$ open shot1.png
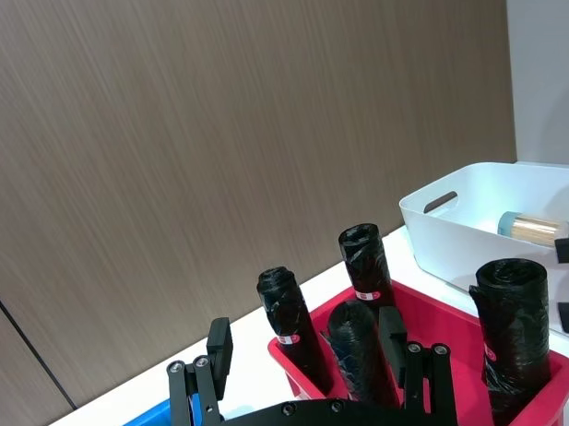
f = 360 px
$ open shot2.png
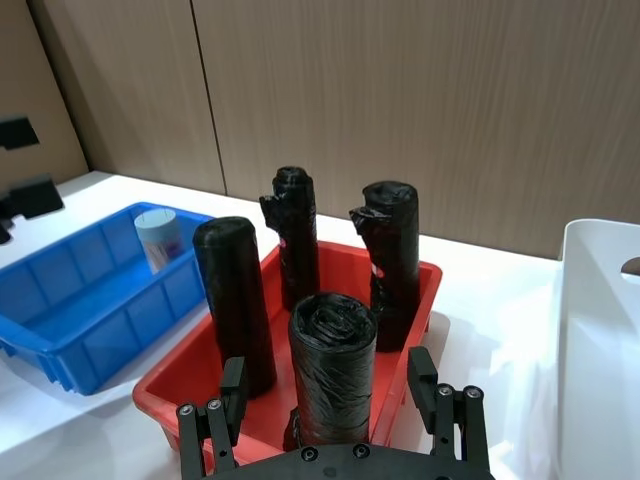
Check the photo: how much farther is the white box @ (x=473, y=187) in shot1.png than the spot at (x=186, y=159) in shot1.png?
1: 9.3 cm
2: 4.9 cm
1
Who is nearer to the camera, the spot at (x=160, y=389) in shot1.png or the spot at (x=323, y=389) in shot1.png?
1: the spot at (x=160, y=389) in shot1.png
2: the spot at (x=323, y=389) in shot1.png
2
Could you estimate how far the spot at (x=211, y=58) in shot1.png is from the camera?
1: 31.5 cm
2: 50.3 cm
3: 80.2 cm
2
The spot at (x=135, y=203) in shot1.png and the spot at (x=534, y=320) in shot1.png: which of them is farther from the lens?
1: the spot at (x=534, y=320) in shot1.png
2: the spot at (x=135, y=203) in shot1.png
2
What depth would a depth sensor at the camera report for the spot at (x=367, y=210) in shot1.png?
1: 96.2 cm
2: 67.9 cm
2
